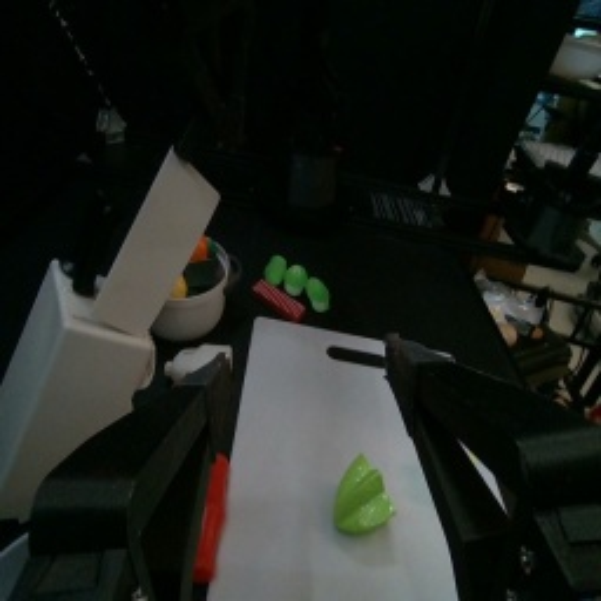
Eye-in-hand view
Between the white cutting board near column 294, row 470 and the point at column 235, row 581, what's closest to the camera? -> The white cutting board near column 294, row 470 and the point at column 235, row 581 differ in depth, and the closer of them is the point at column 235, row 581.
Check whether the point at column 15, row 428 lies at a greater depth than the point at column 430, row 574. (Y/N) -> N
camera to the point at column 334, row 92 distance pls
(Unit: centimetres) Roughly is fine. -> Looking through the camera, the point at column 334, row 92 is about 63 cm away.
